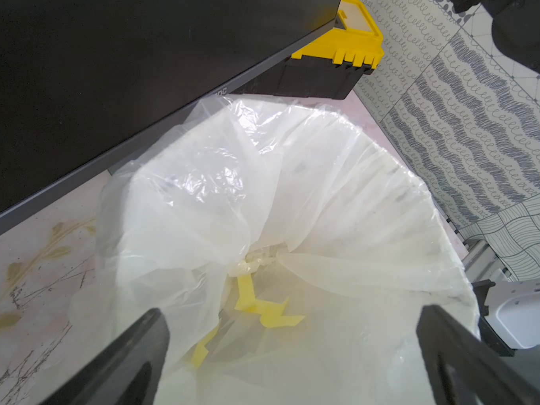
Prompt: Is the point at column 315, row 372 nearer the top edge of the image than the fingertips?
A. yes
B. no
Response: B

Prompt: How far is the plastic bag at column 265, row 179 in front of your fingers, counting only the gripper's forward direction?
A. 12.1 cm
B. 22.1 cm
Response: A

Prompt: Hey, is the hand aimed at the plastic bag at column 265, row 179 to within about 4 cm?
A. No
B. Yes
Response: B

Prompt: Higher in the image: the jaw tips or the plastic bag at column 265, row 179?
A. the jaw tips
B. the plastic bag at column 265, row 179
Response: B

